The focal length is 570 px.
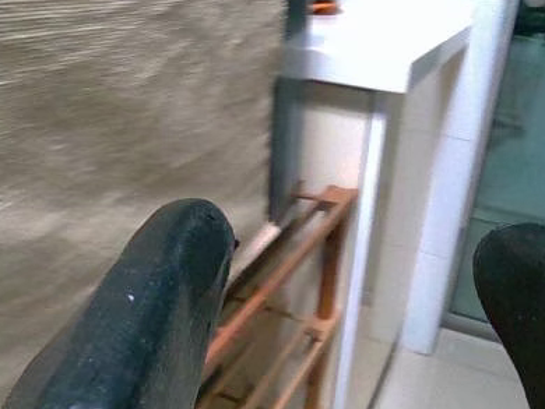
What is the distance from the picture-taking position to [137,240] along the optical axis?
82mm

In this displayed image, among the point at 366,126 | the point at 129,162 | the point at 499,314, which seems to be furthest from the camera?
the point at 366,126

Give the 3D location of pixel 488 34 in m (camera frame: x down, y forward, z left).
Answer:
(-0.309, 0.985, -0.391)

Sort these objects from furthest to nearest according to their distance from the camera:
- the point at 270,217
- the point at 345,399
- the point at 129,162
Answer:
the point at 345,399, the point at 270,217, the point at 129,162

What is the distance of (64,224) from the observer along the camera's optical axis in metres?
0.257

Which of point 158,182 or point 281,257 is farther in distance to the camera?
point 281,257

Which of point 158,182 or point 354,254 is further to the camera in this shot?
point 354,254

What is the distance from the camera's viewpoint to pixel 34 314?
0.828 ft

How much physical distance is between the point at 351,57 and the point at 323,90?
0.055 meters

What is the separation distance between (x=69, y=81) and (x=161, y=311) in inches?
7.77

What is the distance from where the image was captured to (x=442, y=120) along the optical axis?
40.99 inches

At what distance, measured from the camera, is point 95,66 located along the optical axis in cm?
25.2

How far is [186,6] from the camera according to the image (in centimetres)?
30.4

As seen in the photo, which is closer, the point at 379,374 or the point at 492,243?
the point at 492,243

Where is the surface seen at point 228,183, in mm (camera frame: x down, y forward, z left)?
(-15, 397, 31)

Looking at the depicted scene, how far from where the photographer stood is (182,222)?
8.8cm

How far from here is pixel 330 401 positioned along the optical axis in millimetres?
822

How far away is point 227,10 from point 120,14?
100mm

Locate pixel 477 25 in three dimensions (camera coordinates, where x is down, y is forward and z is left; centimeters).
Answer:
(-32.5, 98.7, -37.1)

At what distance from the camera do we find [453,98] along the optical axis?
3.380 ft

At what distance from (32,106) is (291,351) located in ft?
1.756

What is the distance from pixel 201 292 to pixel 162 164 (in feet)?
0.777

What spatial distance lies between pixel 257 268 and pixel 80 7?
0.321 meters
